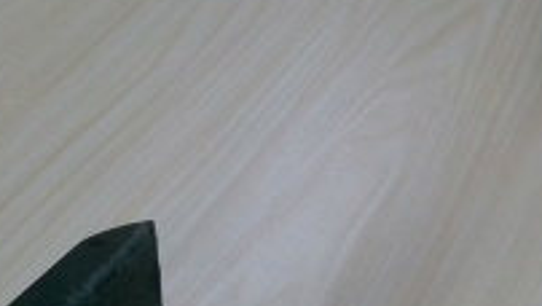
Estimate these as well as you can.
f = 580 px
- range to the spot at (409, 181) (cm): 26.9
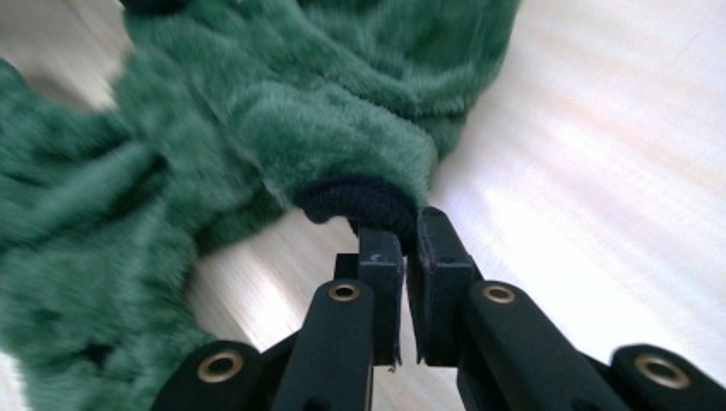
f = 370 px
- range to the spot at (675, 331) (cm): 12.4
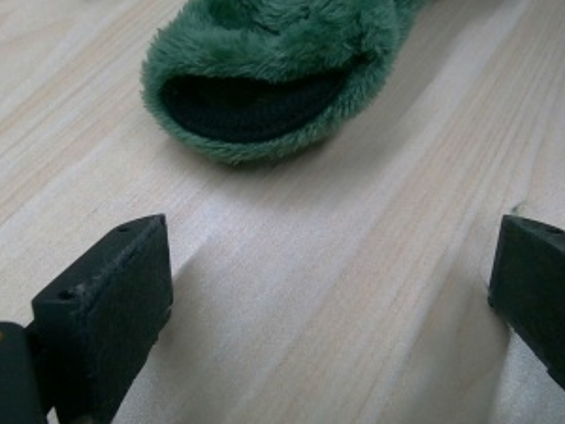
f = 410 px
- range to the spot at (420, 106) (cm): 12.8
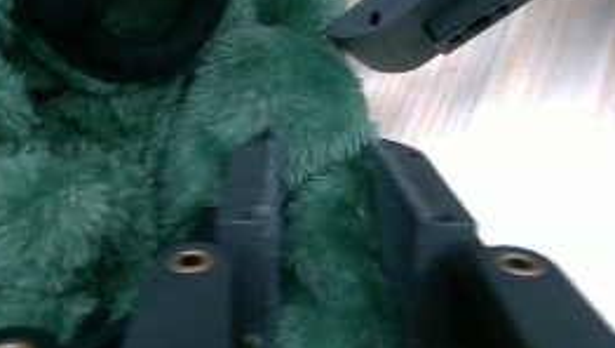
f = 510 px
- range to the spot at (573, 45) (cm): 15.4
